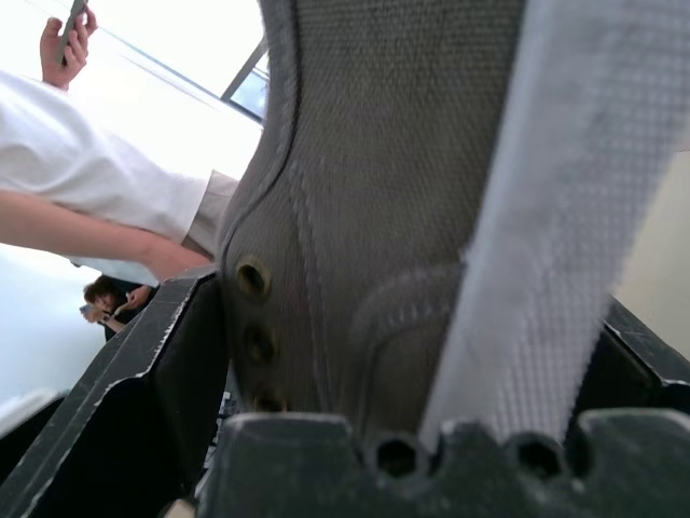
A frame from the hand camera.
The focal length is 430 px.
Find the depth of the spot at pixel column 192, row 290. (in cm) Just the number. 7.8
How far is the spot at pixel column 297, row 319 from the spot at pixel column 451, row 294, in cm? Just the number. 3.0
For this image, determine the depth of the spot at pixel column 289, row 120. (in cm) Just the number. 6.9
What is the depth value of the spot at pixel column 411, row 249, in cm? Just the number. 6.3
